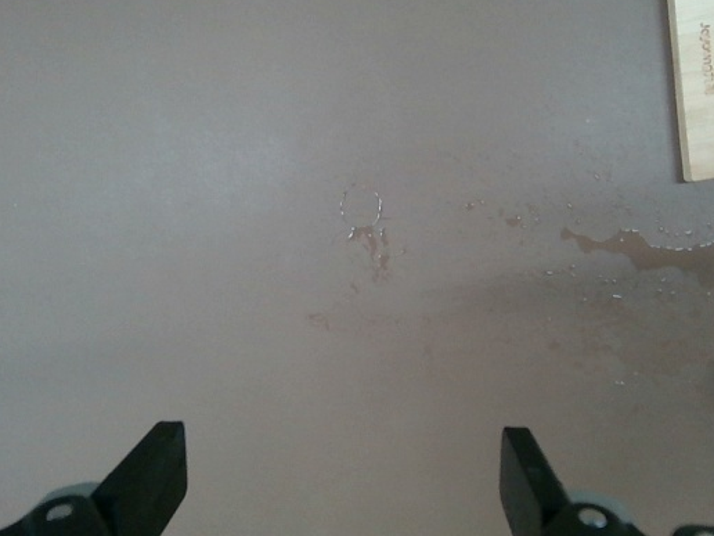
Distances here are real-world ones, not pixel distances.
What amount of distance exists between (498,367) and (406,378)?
10.4 cm

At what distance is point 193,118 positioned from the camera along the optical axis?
22.53 inches

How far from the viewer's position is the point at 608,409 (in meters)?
0.59

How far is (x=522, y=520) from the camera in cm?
13.0

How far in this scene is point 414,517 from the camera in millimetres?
628

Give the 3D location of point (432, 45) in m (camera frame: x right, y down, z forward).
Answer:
(0.078, -0.230, 0.544)

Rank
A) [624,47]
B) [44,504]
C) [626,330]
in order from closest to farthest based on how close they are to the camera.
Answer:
[44,504], [624,47], [626,330]

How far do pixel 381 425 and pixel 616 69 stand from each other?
45.9cm

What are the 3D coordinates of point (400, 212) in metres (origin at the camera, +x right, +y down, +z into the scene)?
(0.047, -0.060, 0.573)

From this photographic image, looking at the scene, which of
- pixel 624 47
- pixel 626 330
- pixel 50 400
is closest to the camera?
pixel 624 47

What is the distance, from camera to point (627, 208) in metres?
0.56

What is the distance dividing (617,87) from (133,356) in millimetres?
603

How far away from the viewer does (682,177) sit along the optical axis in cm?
54.7

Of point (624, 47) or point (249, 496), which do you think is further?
point (249, 496)

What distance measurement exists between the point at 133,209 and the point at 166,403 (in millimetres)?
223

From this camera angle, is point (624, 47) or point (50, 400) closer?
point (624, 47)

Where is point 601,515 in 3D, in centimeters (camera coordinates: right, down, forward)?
(4.6, 4.7, 10.1)

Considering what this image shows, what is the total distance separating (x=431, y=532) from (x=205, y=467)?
274mm

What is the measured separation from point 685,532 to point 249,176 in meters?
0.53

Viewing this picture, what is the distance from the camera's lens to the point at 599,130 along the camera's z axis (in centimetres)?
54.6

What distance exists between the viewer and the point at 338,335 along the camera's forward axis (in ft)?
1.97

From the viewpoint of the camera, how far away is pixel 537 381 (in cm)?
59.3
